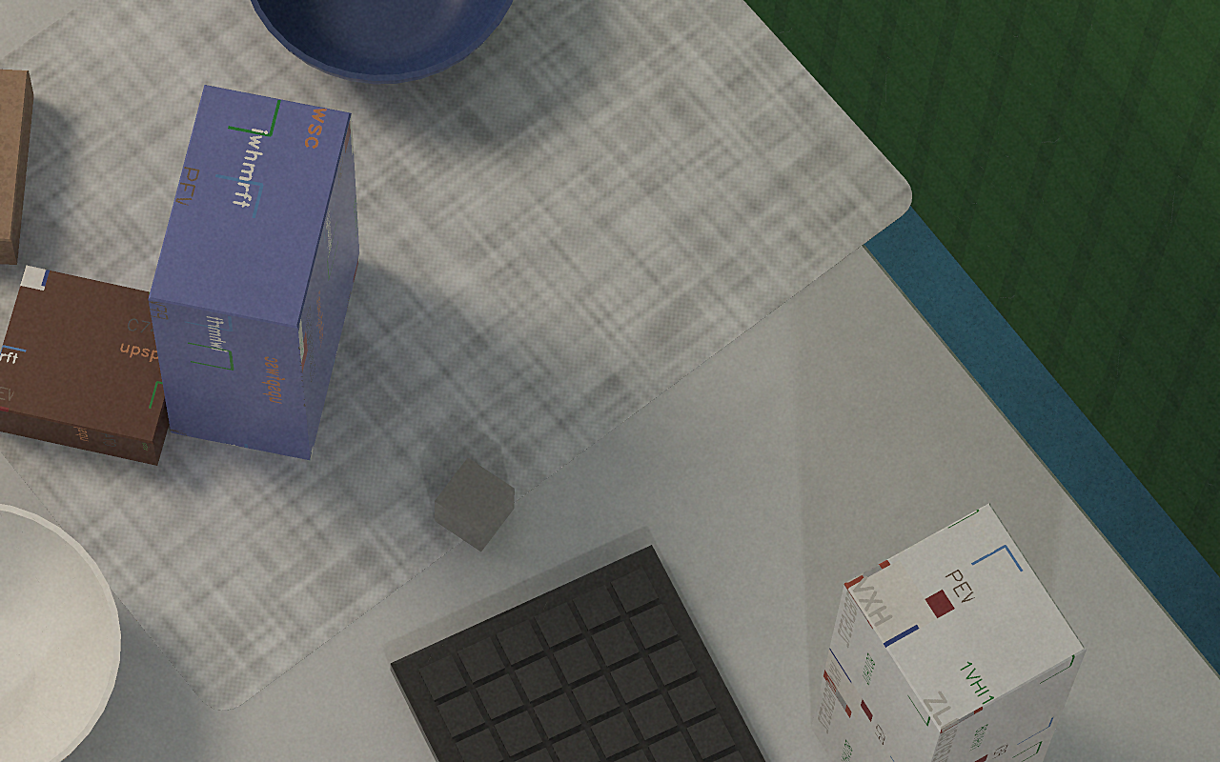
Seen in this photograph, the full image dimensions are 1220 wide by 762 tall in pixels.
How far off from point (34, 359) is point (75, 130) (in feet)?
0.432

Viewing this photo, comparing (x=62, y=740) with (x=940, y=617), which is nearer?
(x=940, y=617)

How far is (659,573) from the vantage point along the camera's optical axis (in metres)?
2.013

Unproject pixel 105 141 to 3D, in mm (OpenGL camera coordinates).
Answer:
(-236, 112, -2101)

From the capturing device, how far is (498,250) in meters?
2.085

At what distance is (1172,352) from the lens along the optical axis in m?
2.693

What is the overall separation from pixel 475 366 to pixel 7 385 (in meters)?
0.214

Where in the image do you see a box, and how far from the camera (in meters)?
[947,654], 1.812 meters

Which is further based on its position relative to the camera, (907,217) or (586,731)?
(907,217)

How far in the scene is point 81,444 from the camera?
203.5cm

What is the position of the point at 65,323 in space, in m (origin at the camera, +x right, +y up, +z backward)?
(-0.247, 0.026, -2.034)

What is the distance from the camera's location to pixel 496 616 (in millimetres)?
2004

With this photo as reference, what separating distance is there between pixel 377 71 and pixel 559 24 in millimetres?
92

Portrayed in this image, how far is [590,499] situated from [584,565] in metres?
0.032

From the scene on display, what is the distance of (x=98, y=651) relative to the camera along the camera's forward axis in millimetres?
1979

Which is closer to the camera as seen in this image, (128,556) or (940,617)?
(940,617)

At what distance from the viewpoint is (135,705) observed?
1.998 m

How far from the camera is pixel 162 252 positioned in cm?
191.0
